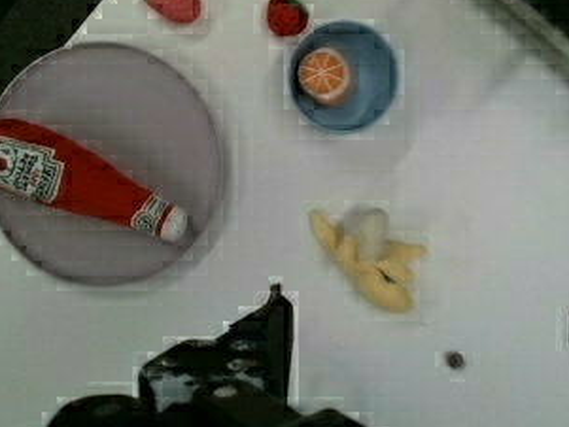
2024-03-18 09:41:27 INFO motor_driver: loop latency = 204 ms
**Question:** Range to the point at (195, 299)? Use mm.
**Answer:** Approximately 586 millimeters.

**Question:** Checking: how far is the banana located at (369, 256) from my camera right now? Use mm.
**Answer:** About 553 millimeters from the camera.

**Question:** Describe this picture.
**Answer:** A view from above a white surface shows a red ketchup bottle on a round grey plate, an orange fruit piece in a blue bowl, a yellow peeled banana-like item, some red items at the top edge, and a black gripper at the bottom.

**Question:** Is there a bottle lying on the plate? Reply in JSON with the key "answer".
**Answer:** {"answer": "yes"}

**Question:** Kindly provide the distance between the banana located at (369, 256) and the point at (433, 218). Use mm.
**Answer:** Best guess: 82 millimeters.

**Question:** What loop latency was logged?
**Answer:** The logged loop latency was 204 ms.

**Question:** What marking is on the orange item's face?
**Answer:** It has pale lines spreading out from the centre like the segments of a cut citrus fruit.

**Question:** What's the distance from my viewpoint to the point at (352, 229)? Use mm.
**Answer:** I'd say 567 millimeters.

